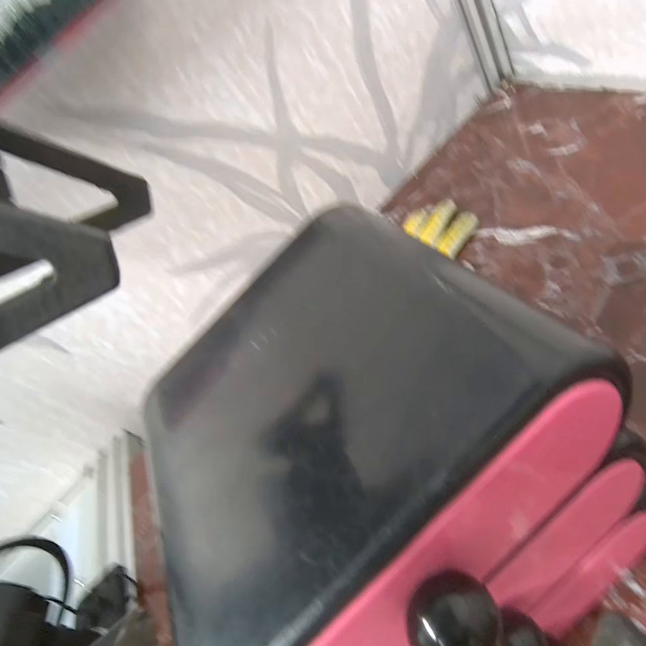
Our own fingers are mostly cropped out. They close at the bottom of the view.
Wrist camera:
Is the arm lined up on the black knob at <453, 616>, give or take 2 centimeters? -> No.
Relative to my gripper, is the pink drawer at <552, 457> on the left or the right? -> right
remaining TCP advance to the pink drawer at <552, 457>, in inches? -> Looks like 2.3 inches.
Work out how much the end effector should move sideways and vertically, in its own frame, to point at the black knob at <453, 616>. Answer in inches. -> Move 1.0 inches right and 1.3 inches down.
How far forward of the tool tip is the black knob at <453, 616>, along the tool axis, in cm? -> Still 2.9 centimeters.
